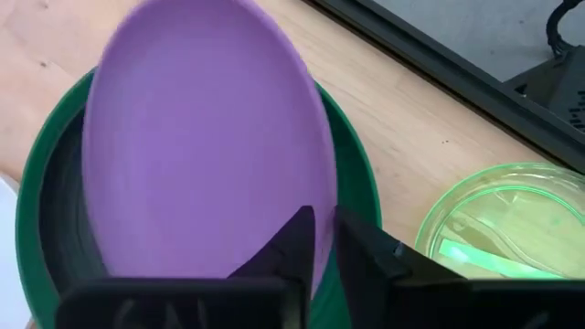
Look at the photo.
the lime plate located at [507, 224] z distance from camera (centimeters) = 20.8
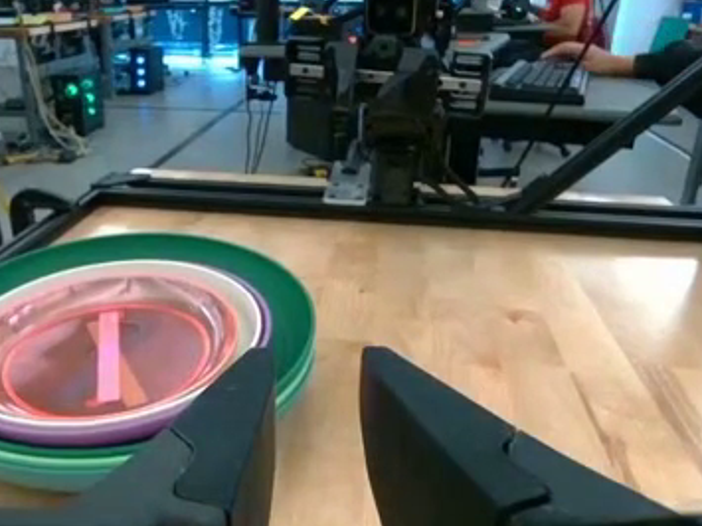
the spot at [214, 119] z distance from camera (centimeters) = 457.6
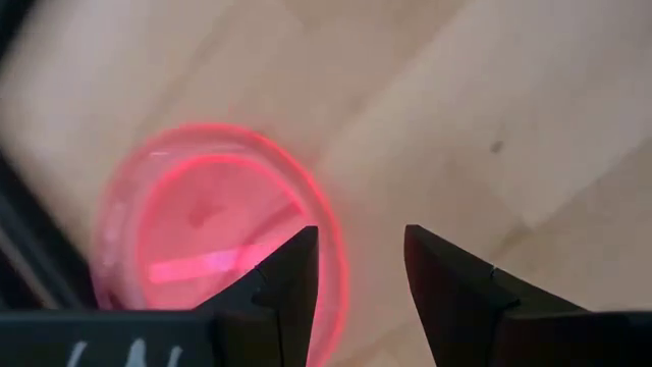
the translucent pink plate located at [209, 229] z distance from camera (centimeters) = 19.3
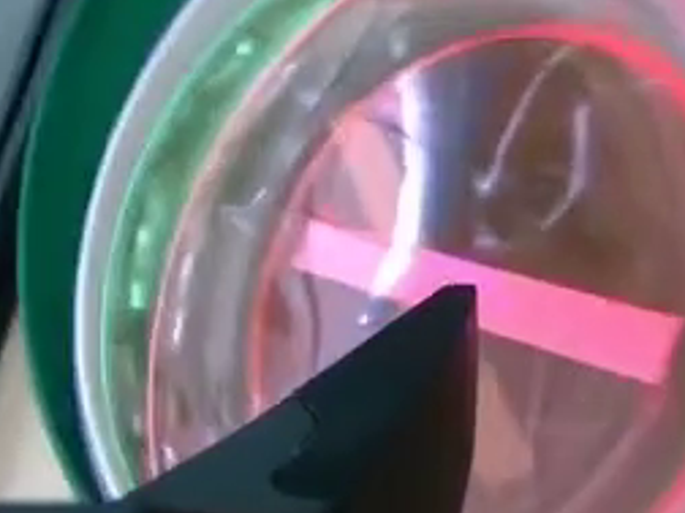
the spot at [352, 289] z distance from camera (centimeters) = 20.3
